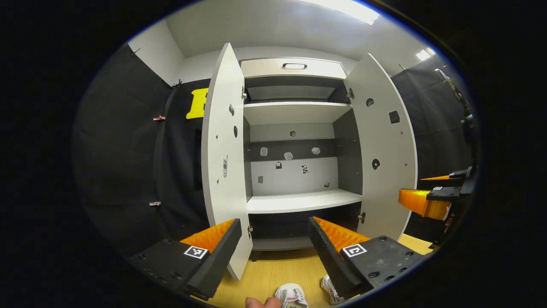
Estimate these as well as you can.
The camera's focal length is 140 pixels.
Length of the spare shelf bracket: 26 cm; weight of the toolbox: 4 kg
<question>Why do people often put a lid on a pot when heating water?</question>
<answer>A lid traps heat and steam, so the water boils faster.</answer>
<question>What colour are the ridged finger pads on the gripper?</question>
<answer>Orange</answer>
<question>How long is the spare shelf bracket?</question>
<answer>The spare shelf bracket is 26 cm long.</answer>
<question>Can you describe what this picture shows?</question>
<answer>A fisheye view shows an open white cabinet with shelves and a drawer, with gripper fingers in front of it and a person's shoes below.</answer>
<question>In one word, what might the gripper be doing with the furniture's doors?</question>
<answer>Opening</answer>
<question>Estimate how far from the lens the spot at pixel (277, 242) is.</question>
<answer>about 18.0 inches</answer>
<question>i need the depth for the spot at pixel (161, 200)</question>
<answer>about 28.0 inches</answer>
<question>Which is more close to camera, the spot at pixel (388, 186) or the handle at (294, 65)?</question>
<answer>the spot at pixel (388, 186)</answer>
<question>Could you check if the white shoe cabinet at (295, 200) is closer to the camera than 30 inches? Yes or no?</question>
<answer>yes</answer>
